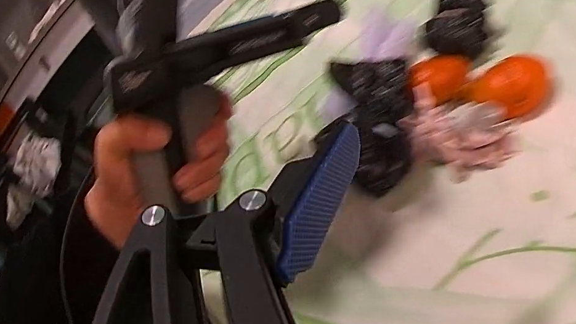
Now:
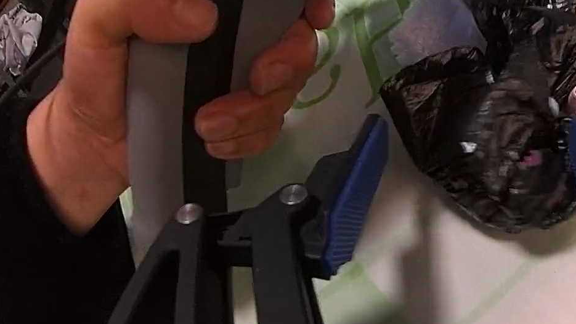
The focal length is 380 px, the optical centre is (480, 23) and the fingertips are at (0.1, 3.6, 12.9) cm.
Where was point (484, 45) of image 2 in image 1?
[357, 109]
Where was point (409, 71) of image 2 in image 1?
[323, 129]
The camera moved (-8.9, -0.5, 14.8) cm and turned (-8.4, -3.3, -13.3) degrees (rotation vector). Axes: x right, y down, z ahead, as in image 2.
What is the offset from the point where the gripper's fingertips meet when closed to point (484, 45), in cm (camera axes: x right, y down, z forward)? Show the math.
In image 1: (357, 109)
Lens distortion: too large to triangulate
Depth ≈ 14.8 cm
Right of the camera = (x − centre x) × depth ÷ focal length = (484 − 480) × 14.8 ÷ 380 = 0.2 cm
Down from the camera = (y − centre y) × depth ÷ focal length = (45 − 23) × 14.8 ÷ 380 = 0.9 cm
Offset = (right, down, depth) − fingertips = (0.2, 0.9, 14.8) − (0.1, 3.6, 12.9) = (0.1, -2.7, 1.9) cm
Between the fingers? no
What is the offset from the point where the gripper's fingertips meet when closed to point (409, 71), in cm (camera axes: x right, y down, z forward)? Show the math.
In image 1: (323, 129)
Lens distortion: too large to triangulate
Depth ≈ 13.7 cm
Right of the camera = (x − centre x) × depth ÷ focal length = (409 − 480) × 13.7 ÷ 380 = -2.6 cm
Down from the camera = (y − centre y) × depth ÷ focal length = (71 − 23) × 13.7 ÷ 380 = 1.7 cm
Offset = (right, down, depth) − fingertips = (-2.6, 1.7, 13.7) − (0.1, 3.6, 12.9) = (-2.7, -1.9, 0.8) cm
Between the fingers? maybe
